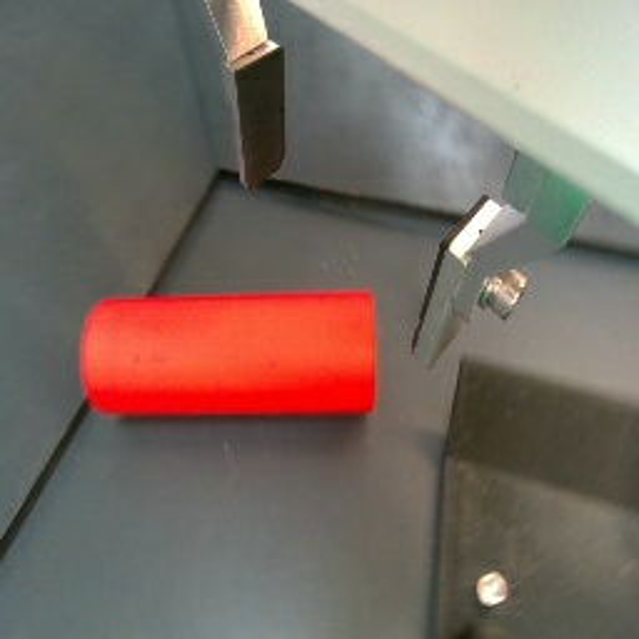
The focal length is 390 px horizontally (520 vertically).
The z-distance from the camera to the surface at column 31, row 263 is 22.3 centimeters.
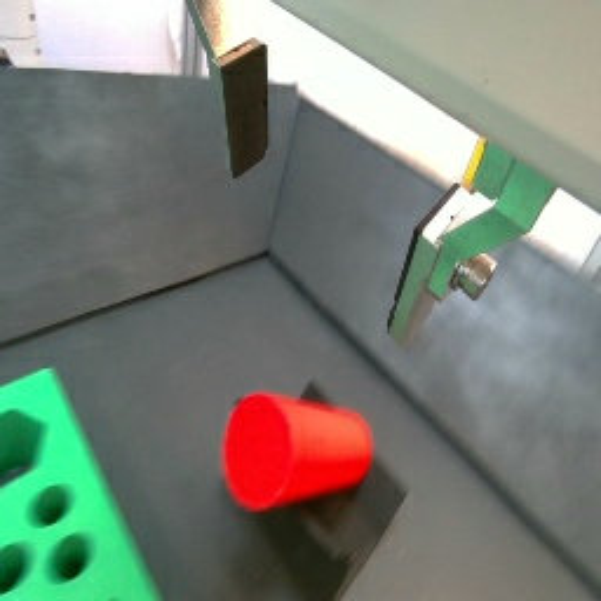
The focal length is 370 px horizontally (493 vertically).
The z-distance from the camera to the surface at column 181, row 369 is 39.4 centimeters.
